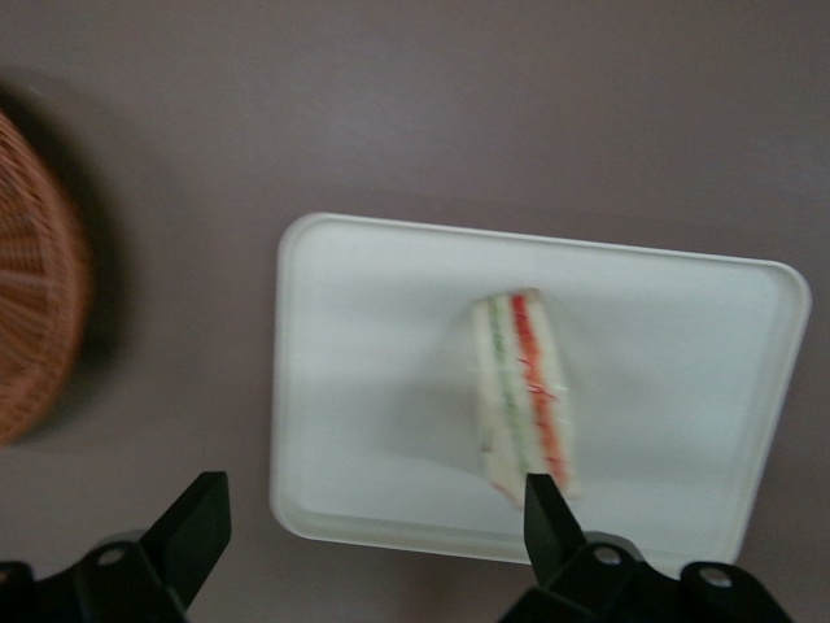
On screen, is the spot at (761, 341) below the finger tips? no
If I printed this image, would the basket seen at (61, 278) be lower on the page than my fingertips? no
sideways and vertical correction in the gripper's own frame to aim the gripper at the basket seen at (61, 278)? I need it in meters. left: 0.216 meters, up: 0.051 meters
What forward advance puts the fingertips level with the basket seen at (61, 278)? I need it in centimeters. 17.0 centimeters
